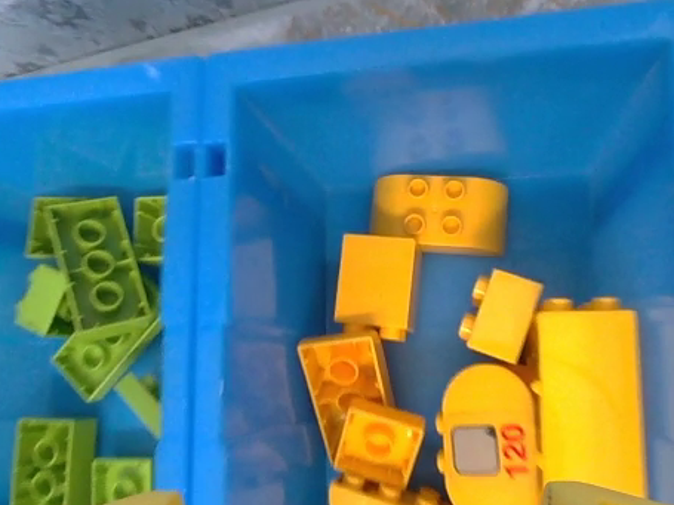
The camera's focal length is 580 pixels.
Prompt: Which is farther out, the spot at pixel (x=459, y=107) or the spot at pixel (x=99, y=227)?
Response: the spot at pixel (x=99, y=227)

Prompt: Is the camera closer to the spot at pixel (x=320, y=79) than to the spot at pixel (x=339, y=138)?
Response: yes

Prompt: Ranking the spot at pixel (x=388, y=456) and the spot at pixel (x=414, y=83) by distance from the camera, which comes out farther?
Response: the spot at pixel (x=388, y=456)

